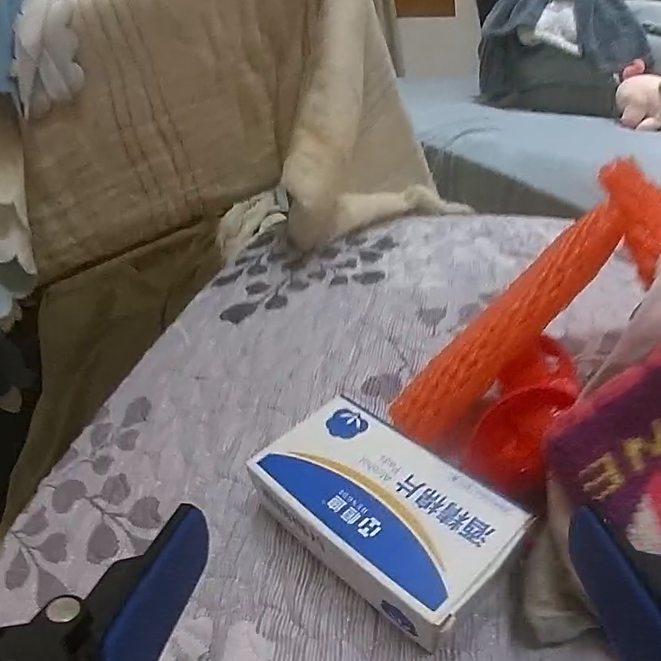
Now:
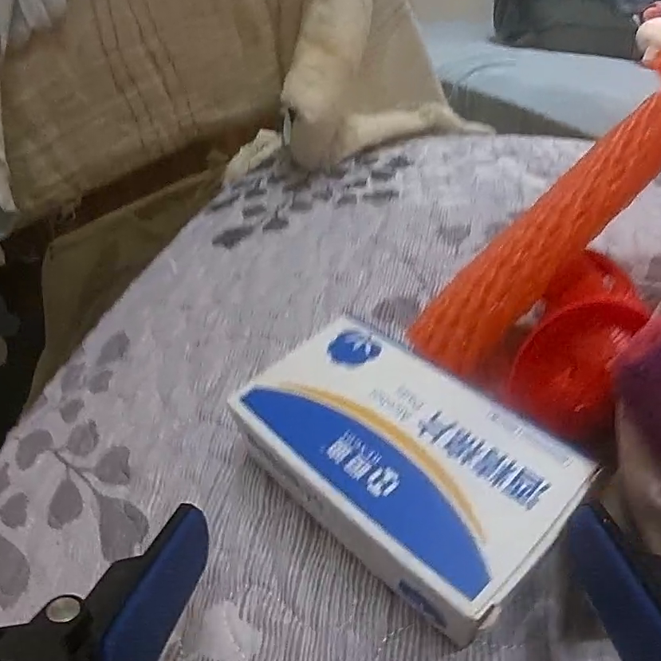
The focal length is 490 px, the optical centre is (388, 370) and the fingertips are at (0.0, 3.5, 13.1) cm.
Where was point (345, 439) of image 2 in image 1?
[341, 495]
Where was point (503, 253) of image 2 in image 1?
[463, 349]
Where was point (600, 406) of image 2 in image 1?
[538, 468]
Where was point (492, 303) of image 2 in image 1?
[455, 389]
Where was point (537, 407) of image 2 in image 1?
[489, 469]
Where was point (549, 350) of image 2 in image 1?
[500, 425]
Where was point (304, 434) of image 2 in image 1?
[308, 491]
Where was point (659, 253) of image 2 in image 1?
[612, 328]
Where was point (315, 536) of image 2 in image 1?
[316, 569]
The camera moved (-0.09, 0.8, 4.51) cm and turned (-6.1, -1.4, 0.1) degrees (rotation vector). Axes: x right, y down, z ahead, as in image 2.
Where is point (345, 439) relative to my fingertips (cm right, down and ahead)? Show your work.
Match in image 1: (341, 495)
Lens distortion: small
With the camera's turn undone = (341, 495) rotated by (6.1, 1.4, -0.1) degrees = (354, 441)
Shift in x = 354 - 345 = 9 px, too small to triangulate
Estimated depth ≈ 13.7 cm
Right of the camera = (x - centre x) × depth / focal length = (345 - 388) × 13.7 / 490 = -1.2 cm
Down from the camera = (y - centre y) × depth / focal length = (439 - 370) × 13.7 / 490 = 1.9 cm
Offset = (right, down, depth) - fingertips = (-1.2, 1.9, 13.7) - (0.0, 3.5, 13.1) = (-1.2, -1.6, 0.6) cm
If I closed now, would that point be between the fingertips? maybe
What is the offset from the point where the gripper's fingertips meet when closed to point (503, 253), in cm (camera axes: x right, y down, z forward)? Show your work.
Match in image 1: (463, 349)
Lens distortion: too large to triangulate
Estimated depth ≈ 15.4 cm
Right of the camera ≈ 3.8 cm
Down from the camera ≈ -3.8 cm
Offset = (right, down, depth) - fingertips = (3.8, -3.8, 15.4) - (0.0, 3.5, 13.1) = (3.8, -7.3, 2.3) cm
If I closed now, would that point be between the fingertips? no
